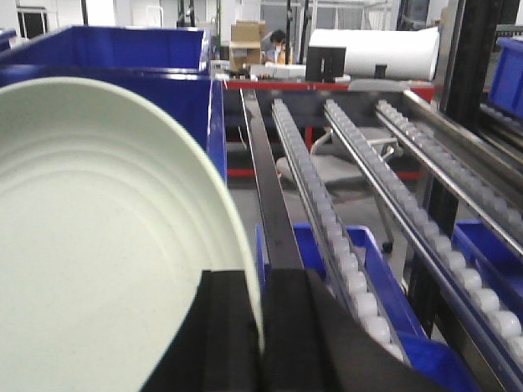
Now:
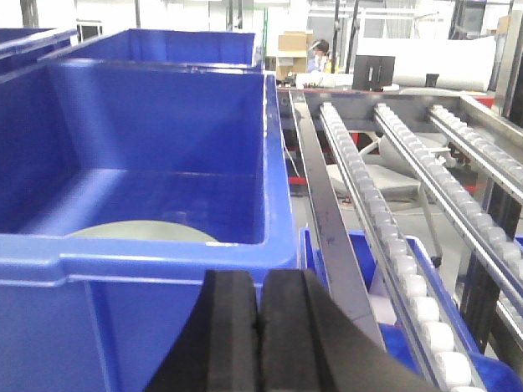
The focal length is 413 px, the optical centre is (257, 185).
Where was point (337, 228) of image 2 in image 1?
[284, 230]
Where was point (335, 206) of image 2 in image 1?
[282, 208]
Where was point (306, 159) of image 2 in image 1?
[256, 160]
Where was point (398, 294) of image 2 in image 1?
[341, 291]
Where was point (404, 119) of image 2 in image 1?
[351, 115]
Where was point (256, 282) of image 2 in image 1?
hidden
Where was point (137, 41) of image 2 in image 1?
[82, 40]
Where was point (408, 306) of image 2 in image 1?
[350, 302]
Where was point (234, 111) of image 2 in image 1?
[183, 116]
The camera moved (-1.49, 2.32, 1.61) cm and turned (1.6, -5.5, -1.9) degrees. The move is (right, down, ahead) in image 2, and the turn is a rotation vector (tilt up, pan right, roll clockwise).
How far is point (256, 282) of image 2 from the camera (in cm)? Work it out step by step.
Match in image 1: hidden, so can't triangulate
Depth ≈ 20.5 cm
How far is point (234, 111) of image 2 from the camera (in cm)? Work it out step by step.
Match in image 1: (183, 116)
Lens distortion: small
Without the rotation = (183, 116) rotated by (-1.6, 5.5, 1.9) degrees = (226, 127)
Shift in y = 127 - 111 = 16 px
Pixels from centre = 127 - 185 = -58 px
Depth = (focal length * move down - pixels from centre * move ahead) / shift = (413 * 2.32 - (-58) * 1.61) / 16 = (958.16 - (-93.38)) / 16 = 1051.54 / 16 = 65.7 cm
